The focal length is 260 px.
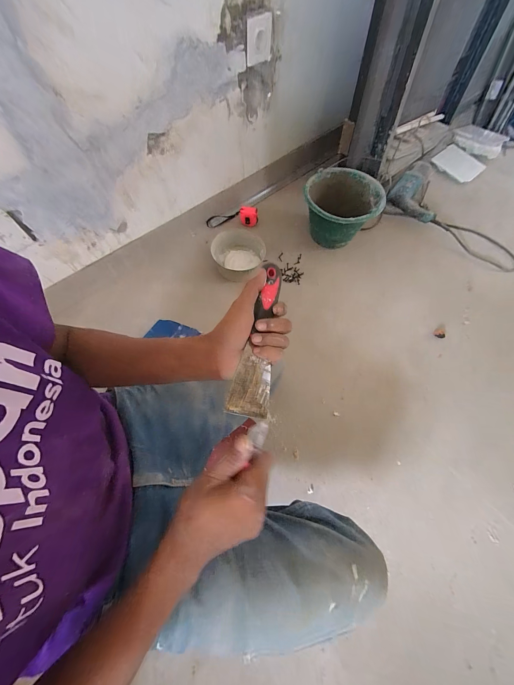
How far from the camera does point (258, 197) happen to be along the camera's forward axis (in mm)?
1118

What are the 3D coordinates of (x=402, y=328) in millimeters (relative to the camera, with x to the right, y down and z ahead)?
(472, -46, 839)

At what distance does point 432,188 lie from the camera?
45.43 inches

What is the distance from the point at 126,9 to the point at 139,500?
871 millimetres

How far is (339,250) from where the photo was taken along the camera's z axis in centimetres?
100.1

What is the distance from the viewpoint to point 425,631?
1.784 feet

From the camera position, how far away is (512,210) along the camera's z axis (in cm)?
112.5

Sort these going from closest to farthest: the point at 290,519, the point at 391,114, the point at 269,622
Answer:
the point at 269,622, the point at 290,519, the point at 391,114

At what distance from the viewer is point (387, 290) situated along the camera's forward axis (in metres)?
0.89

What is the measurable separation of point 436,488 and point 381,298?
56.5cm

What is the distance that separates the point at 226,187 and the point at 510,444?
1.22 m

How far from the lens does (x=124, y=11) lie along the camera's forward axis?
0.49 metres

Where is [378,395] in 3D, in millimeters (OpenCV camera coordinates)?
(356, 156, 760)

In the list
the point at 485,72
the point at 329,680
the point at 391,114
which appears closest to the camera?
the point at 329,680

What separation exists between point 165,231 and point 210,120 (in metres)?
0.35

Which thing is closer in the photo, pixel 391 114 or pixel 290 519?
pixel 290 519

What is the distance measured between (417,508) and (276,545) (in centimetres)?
46.0

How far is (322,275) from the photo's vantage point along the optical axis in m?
0.94

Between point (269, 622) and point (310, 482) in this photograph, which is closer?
point (269, 622)

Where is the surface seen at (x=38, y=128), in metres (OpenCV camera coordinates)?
(-0.446, -0.435, 0.527)

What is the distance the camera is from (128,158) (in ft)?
2.22

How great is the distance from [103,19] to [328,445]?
1036 mm

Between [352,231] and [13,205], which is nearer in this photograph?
[13,205]
